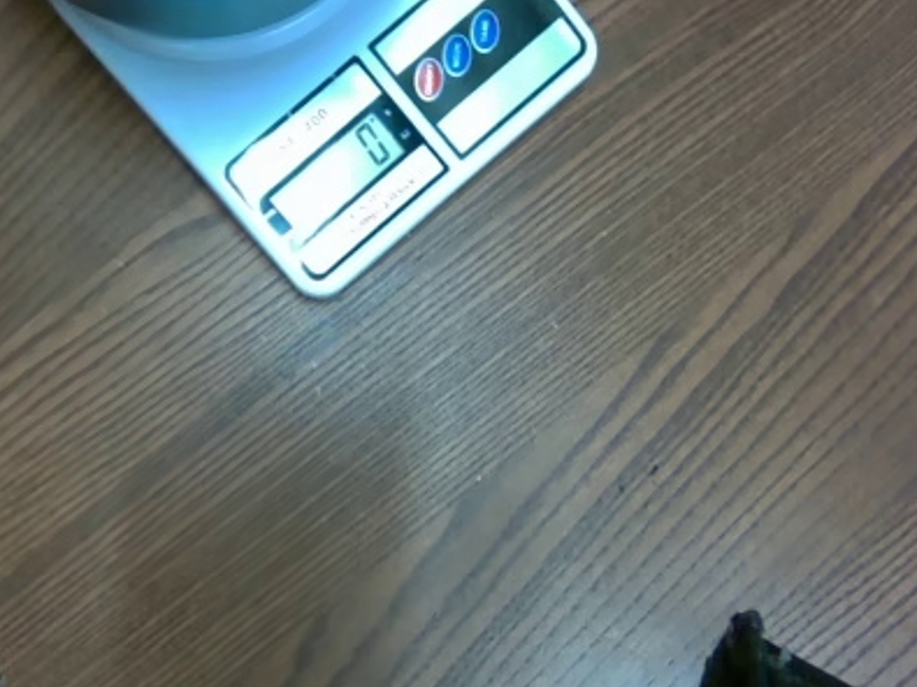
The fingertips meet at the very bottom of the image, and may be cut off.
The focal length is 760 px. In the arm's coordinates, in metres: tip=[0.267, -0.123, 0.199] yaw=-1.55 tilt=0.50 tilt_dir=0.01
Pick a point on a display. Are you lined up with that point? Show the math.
Display: pixel (358, 156)
Where the gripper would land: (349, 506)
Offset right in the image ≈ 0.003 m
Offset up in the image ≈ 0.134 m
Image right, in the arm's axes = (cos(yaw), sin(yaw)) = (cos(-1.55), sin(-1.55)) = (0.021, -1.000)
Image up, in the arm's axes = (-sin(yaw), cos(yaw)) = (1.000, 0.021)
Move = offset right × image right + offset up × image up = 0.003 × (0.021, -1.000) + 0.134 × (1.000, 0.021) = (0.134, 0.000) m
New position = tip + move = (0.267, -0.123) + (0.134, 0.000) = (0.401, -0.123) m
Distance to move = √(0.134² + 0.000²) = 0.134 m
Lined up (within 0.02 m)? 0.134 ≥ 0.02, so no
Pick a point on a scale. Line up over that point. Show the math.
Scale: pixel (337, 114)
Where the gripper would land: (349, 506)
Offset right in the image ≈ -0.006 m
Offset up in the image ≈ 0.149 m
Image right, in the arm's axes = (cos(yaw), sin(yaw)) = (cos(-1.55), sin(-1.55)) = (0.021, -1.000)
Image up, in the arm's axes = (-sin(yaw), cos(yaw)) = (1.000, 0.021)
Move = offset right × image right + offset up × image up = -0.006 × (0.021, -1.000) + 0.149 × (1.000, 0.021) = (0.149, 0.009) m
New position = tip + move = (0.267, -0.123) + (0.149, 0.009) = (0.416, -0.114) m
Distance to move = √(0.149² + 0.009²) = 0.149 m
Lined up before the move (within 0.02 m)? 0.149 ≥ 0.02, so no
